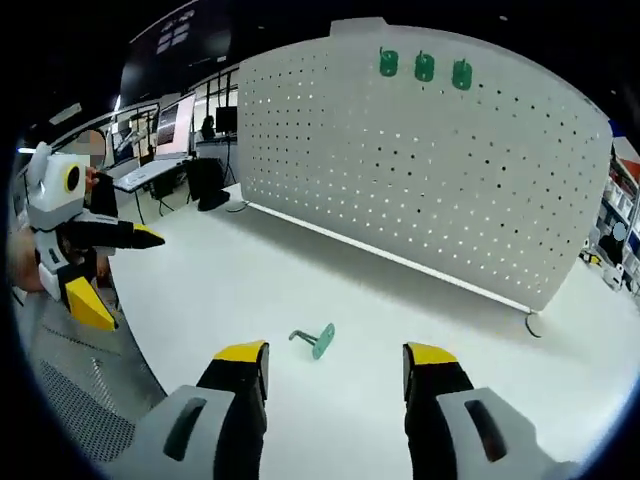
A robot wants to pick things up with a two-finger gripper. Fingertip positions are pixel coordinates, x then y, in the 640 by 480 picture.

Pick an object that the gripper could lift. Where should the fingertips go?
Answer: [[311, 338], [337, 350]]

